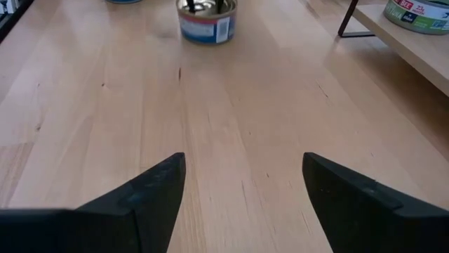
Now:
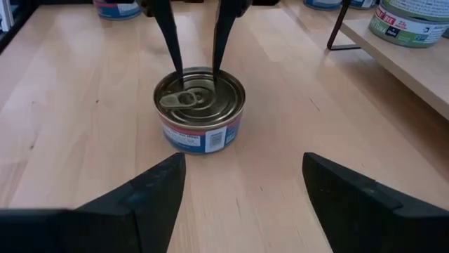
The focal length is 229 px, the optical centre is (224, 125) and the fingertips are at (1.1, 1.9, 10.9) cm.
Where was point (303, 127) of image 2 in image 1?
[310, 116]
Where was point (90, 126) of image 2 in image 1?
[96, 109]
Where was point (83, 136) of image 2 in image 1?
[88, 119]
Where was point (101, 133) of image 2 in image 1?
[106, 116]
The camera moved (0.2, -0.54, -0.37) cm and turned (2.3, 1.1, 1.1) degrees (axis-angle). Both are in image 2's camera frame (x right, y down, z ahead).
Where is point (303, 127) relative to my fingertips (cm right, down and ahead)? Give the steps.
Same point in image 1: (310, 116)
Lens distortion: small
Without the rotation = (310, 116) rotated by (-2.3, -1.1, -1.1) degrees = (305, 124)
Disparity in y = 124 − 127 = -3 px, too small to triangulate
Depth ≈ 25.2 cm
Right of the camera = (x − centre x) × depth / focal length = (303 − 224) × 25.2 / 229 = 8.7 cm
Down from the camera = (y − centre y) × depth / focal length = (127 − 125) × 25.2 / 229 = 0.2 cm
From the fingertips = (right, down, depth) − fingertips = (8.7, 0.2, 25.2) − (1.1, 1.9, 10.9) = (7.6, -1.7, 14.3) cm
Between the fingers? no
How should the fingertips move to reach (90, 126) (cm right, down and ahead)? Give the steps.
Same point in image 1: (96, 109)
Lens distortion: small
Without the rotation = (96, 109) rotated by (-2.3, -1.1, -1.1) degrees = (90, 121)
Disparity in y = 121 − 126 = -5 px, too small to triangulate
Depth ≈ 23.6 cm
Right of the camera = (x − centre x) × depth / focal length = (90 − 224) × 23.6 / 229 = -13.8 cm
Down from the camera = (y − centre y) × depth / focal length = (126 − 125) × 23.6 / 229 = 0.1 cm
From the fingertips = (right, down, depth) − fingertips = (-13.8, 0.1, 23.6) − (1.1, 1.9, 10.9) = (-14.9, -1.8, 12.7) cm
Between the fingers? no
